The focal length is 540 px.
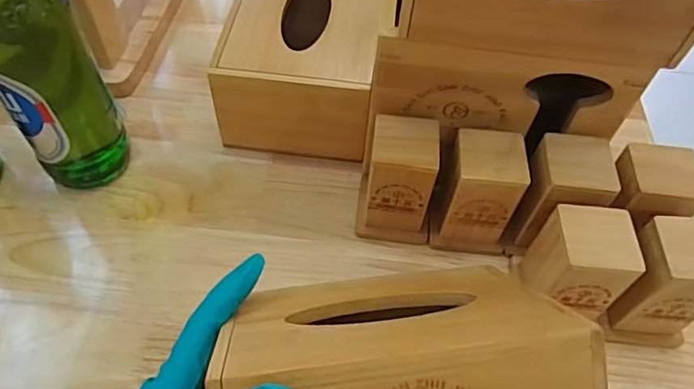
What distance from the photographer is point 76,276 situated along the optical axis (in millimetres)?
376

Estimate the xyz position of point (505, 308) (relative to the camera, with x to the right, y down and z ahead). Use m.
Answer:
(0.074, 0.053, 0.254)

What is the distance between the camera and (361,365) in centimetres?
21.1

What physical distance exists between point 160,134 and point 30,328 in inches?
7.14

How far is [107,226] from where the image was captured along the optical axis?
40.1 cm

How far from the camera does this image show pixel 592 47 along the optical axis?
0.315 metres

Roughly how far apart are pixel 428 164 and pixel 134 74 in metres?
0.292

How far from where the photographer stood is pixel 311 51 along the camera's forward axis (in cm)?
39.9

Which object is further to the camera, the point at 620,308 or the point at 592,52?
the point at 620,308

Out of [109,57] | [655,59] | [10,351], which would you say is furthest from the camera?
[109,57]

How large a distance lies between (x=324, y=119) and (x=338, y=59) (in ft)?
0.166

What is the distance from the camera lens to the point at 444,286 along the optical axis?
29.6 centimetres

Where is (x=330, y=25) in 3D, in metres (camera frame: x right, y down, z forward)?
(-0.013, -0.134, 0.419)

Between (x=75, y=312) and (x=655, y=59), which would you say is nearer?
(x=655, y=59)

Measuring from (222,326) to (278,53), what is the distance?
0.218m

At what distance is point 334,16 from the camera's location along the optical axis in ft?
1.396

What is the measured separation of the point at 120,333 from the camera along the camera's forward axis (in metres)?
0.359

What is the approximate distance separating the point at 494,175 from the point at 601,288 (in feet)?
0.298

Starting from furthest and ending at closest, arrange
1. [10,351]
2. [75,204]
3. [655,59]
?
[75,204], [10,351], [655,59]

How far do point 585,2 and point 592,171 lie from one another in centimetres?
11.2

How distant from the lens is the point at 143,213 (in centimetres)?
41.2

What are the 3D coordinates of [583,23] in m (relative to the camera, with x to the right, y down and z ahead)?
(0.129, -0.094, 0.296)
